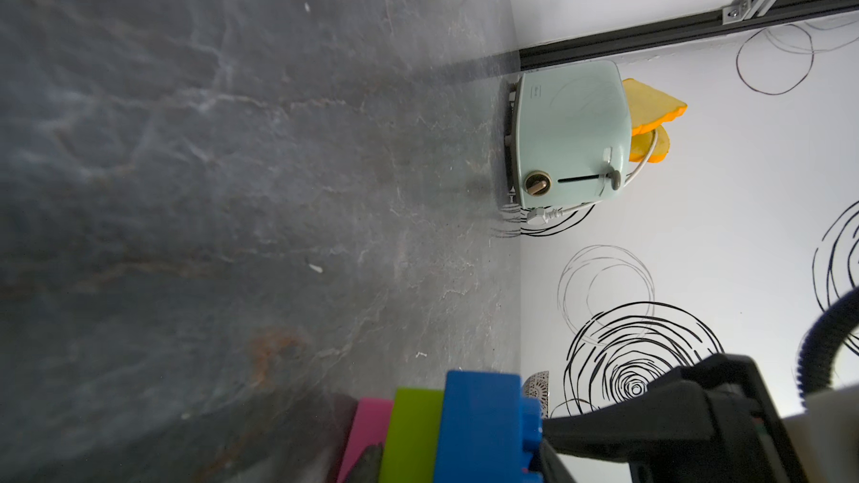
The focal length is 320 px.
> How far sideways, vertically and forward or back is the lime oblong studded brick from the tool tip?
1.2 cm to the left, then 1.3 cm up, then 0.9 cm back
